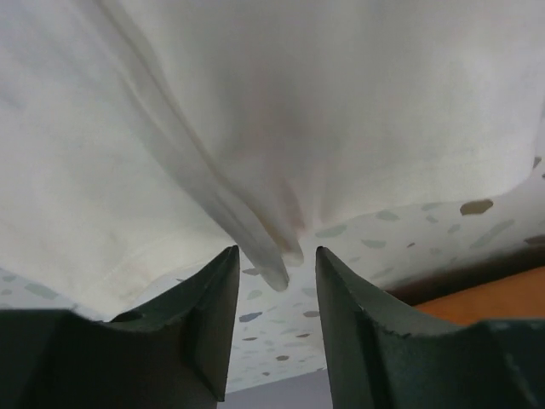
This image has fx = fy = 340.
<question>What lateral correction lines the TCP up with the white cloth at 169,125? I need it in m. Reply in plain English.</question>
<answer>Best guess: 0.037 m left.</answer>
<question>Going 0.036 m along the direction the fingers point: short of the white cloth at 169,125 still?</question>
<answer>No.</answer>
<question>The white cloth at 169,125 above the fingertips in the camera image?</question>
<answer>Yes.</answer>
